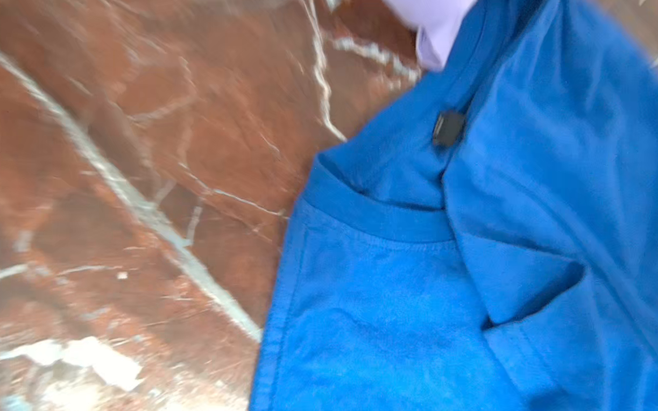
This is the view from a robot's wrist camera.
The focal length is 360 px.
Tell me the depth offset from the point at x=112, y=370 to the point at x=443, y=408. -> 3.8 cm
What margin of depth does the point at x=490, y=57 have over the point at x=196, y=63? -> 2.6 cm
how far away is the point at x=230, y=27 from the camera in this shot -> 17.1 cm
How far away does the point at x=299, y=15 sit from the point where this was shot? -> 17.9 cm
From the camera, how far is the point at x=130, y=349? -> 15.6 cm
